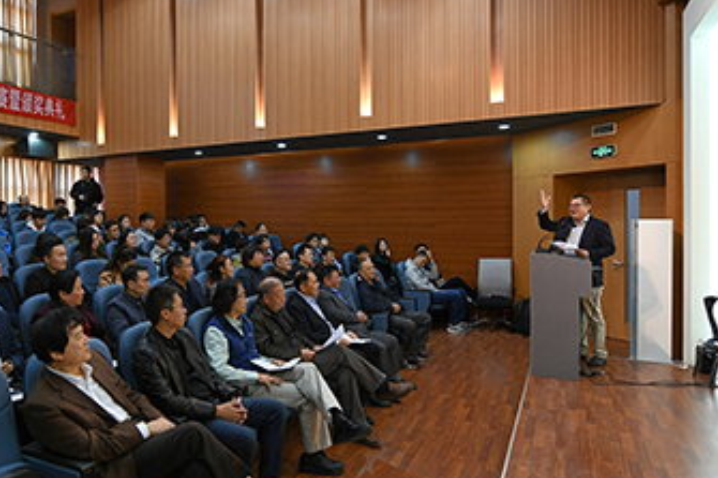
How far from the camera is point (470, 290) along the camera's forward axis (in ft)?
27.3

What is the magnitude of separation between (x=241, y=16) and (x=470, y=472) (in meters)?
7.39

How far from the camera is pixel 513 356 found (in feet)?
19.4

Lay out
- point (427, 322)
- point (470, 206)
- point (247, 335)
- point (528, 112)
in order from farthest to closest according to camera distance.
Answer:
point (470, 206) → point (528, 112) → point (427, 322) → point (247, 335)

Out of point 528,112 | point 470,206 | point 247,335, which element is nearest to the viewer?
point 247,335

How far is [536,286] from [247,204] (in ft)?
21.3

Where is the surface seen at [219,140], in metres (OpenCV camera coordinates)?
(-2.18, -1.51, 8.54)

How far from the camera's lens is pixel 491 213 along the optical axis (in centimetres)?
863

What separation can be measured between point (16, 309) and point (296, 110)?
5181 millimetres

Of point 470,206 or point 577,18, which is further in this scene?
point 470,206

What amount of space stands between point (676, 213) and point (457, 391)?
3167 mm

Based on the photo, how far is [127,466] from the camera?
194 centimetres

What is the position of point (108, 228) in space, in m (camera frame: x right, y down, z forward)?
(-3.19, -0.14, 6.86)

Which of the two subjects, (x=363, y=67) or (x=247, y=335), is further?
(x=363, y=67)

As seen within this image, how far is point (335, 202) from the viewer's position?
9538mm

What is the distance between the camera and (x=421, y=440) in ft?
11.7

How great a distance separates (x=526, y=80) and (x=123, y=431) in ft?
20.2

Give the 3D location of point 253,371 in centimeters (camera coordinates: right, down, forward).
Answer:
(-57, 70, 297)

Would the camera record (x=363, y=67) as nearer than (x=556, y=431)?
No

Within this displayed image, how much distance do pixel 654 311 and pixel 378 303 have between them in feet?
7.77

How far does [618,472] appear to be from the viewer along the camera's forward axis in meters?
2.96

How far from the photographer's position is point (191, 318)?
10.2ft

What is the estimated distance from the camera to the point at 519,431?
11.6ft
